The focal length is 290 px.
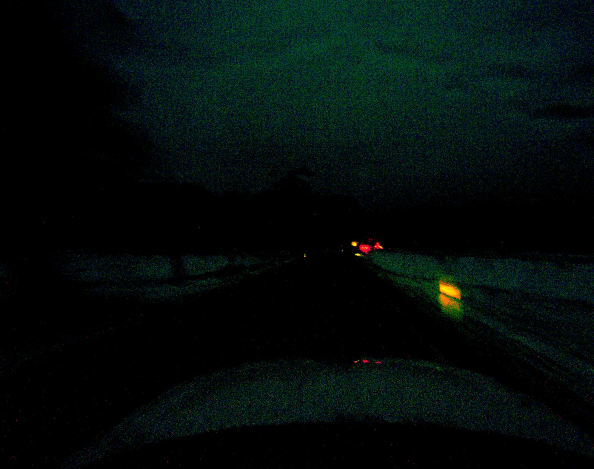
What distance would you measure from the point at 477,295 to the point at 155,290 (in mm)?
10840

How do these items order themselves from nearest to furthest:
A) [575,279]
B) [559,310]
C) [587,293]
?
1. [559,310]
2. [587,293]
3. [575,279]

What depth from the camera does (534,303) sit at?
27.8 feet

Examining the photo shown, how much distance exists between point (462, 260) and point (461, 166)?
76.4 inches

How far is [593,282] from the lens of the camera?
15.3 meters

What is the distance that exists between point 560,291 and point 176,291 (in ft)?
54.8

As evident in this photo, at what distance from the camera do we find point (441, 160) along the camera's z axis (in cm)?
578

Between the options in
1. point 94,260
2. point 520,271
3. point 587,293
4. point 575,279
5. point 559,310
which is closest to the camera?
point 94,260

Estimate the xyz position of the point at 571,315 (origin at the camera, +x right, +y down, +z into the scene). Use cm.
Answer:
(764, 220, 706)

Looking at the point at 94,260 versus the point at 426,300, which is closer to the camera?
the point at 94,260

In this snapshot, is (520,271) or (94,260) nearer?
(94,260)

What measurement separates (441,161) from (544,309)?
6070 mm

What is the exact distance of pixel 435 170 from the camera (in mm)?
5977

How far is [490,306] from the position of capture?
8.15 metres

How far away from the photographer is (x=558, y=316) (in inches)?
276

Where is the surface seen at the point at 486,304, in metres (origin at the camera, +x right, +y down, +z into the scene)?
(6.05, 2.20, 8.43)

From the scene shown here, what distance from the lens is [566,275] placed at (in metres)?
18.8

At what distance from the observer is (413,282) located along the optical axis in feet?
45.3

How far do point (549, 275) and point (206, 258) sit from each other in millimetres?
32501

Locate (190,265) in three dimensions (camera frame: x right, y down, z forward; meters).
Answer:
(-8.12, 2.38, 23.75)

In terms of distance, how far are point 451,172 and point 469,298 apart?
19.1ft

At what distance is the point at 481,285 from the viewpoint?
12.9 m

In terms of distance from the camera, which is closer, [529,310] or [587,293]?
[529,310]
